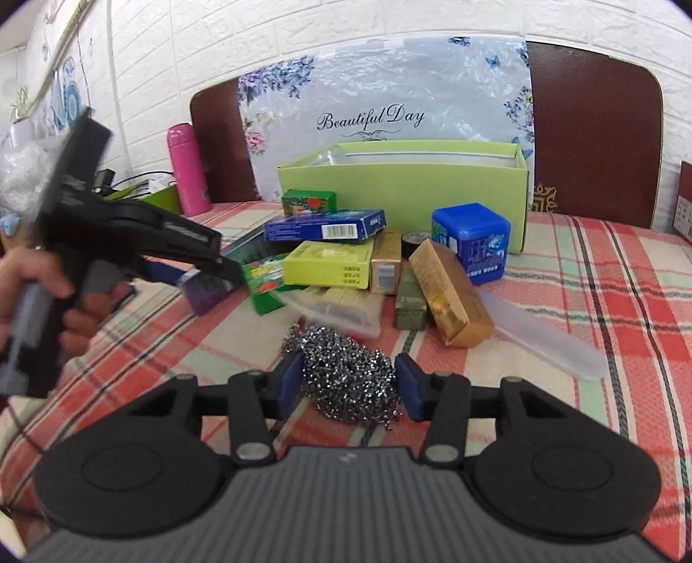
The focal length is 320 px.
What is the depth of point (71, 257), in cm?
14.4
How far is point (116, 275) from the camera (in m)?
0.17
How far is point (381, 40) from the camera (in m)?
0.37
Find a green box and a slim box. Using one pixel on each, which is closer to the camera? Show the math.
Green box: pixel (407, 179), depth ≈ 30.2 cm
Slim box: pixel (409, 307), depth ≈ 22.1 cm
Compare the depths: 22.1 < 30.2
Closer: slim box
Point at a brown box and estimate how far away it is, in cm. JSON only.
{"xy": [462, 319], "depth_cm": 18.9}
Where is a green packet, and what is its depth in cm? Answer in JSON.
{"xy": [263, 274], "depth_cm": 29.3}
